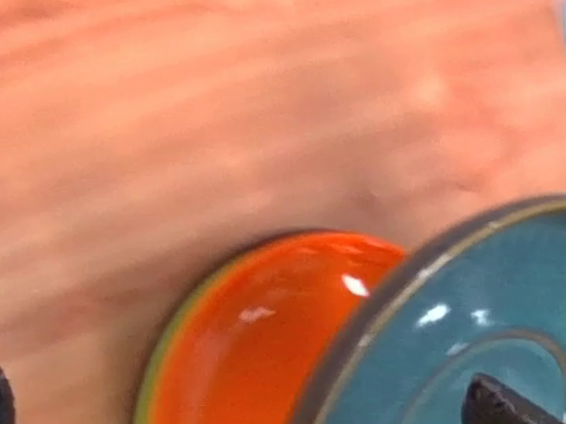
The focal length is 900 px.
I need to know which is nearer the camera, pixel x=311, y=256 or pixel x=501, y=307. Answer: Pixel x=501, y=307
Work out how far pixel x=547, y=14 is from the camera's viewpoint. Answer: Roughly 18.1 inches
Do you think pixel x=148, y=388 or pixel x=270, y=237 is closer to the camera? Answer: Pixel x=148, y=388
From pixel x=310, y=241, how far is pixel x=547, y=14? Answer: Roughly 8.7 inches
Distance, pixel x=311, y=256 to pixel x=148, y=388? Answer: Roughly 2.9 inches
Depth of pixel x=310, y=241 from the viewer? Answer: Roughly 12.2 inches
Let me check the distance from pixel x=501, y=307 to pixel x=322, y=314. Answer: Roughly 4.2 inches
